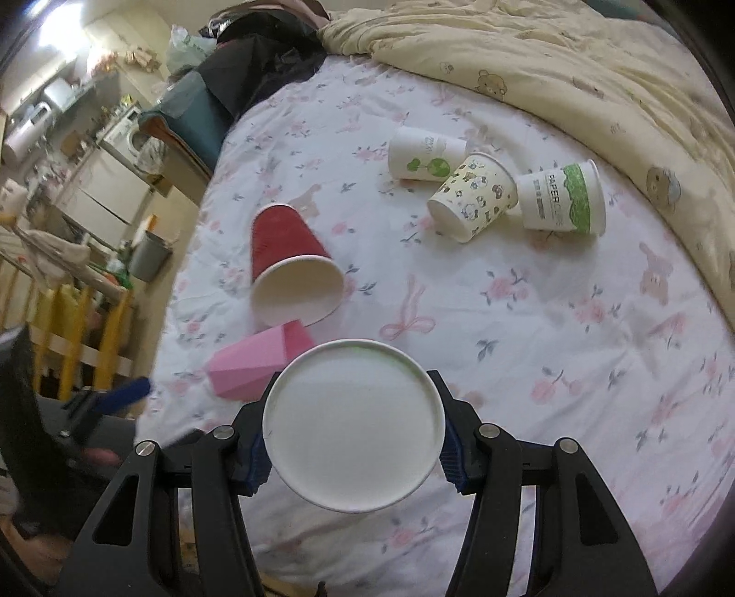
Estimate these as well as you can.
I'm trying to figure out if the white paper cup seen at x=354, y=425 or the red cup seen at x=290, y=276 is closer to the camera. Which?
The white paper cup.
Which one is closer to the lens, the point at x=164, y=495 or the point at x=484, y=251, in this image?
The point at x=164, y=495.
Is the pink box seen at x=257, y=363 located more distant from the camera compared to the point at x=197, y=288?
No.
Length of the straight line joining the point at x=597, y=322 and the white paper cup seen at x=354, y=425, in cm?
About 23.3 centimeters.
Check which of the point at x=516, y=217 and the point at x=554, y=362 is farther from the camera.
The point at x=516, y=217.
